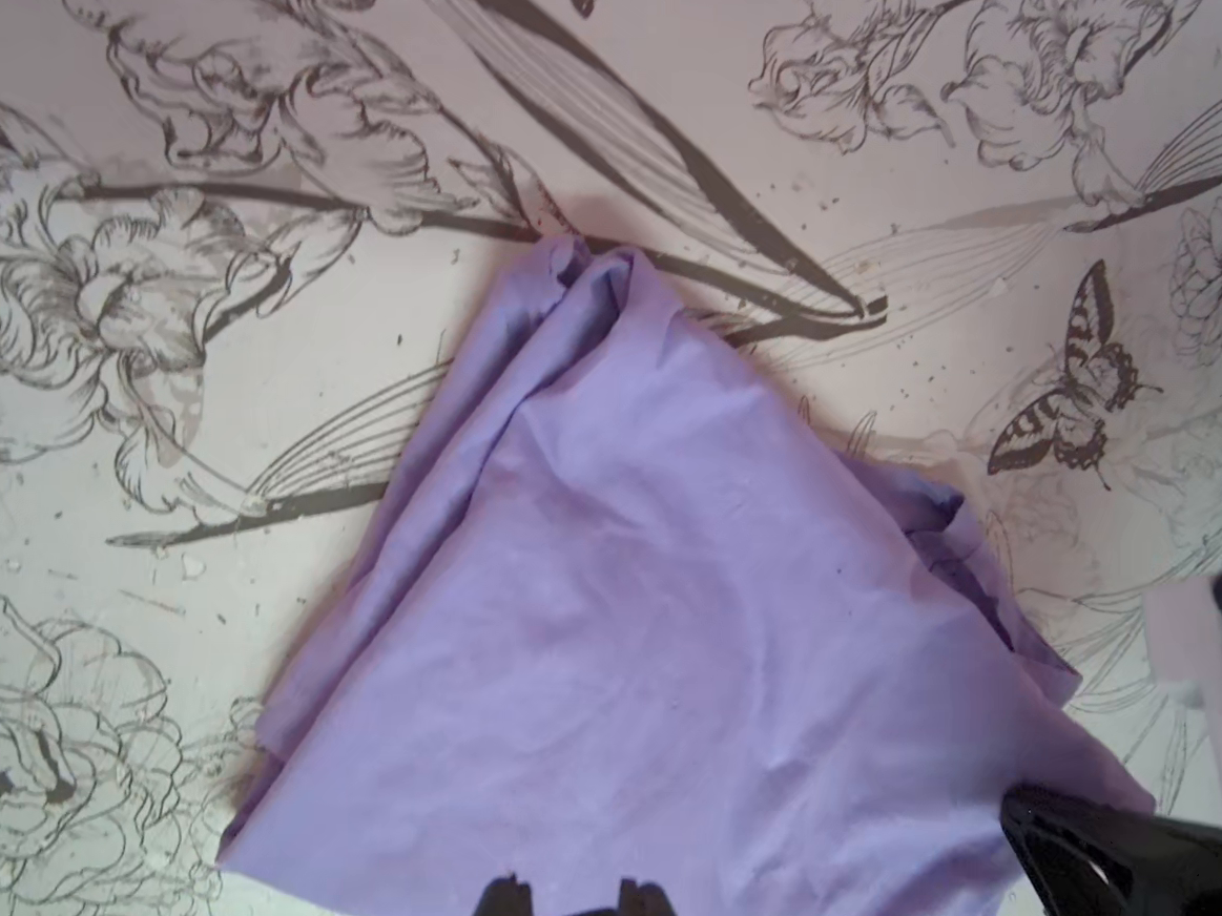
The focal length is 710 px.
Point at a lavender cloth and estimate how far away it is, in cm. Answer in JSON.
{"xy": [679, 653], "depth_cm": 24.0}
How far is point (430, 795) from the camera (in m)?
0.240
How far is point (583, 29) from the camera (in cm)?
22.3
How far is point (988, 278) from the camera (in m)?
0.273
